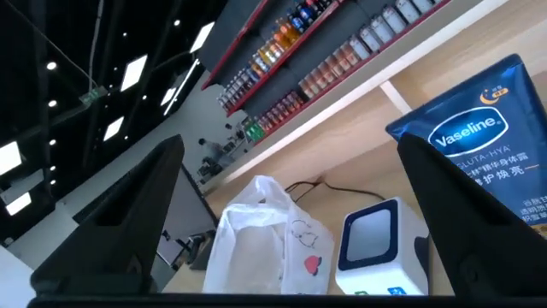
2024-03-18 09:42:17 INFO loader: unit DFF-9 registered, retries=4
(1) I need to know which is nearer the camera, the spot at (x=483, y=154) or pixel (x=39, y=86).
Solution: the spot at (x=483, y=154)
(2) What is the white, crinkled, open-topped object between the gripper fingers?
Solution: A plastic bag
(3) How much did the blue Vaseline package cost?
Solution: The photo doesn't show its price, so I can't tell.
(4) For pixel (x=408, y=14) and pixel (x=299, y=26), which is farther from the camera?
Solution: pixel (x=299, y=26)
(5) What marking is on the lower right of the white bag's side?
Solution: A red strawberry-like shape
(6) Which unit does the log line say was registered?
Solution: DFF-9
